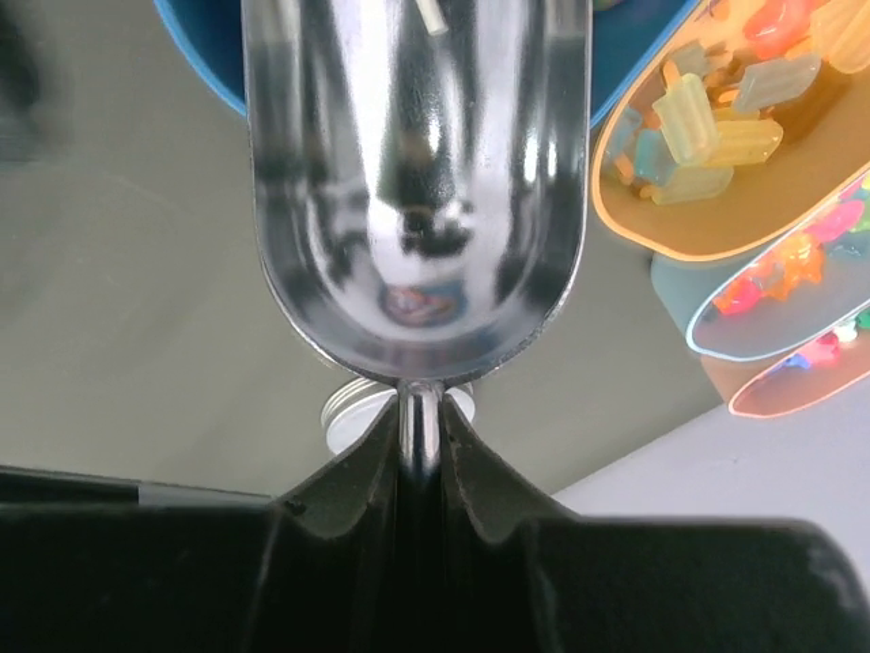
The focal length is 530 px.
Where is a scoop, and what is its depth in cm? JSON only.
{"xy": [422, 128], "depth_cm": 9.7}
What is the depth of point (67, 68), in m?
0.131
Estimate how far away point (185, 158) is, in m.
0.157
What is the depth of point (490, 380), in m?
0.304
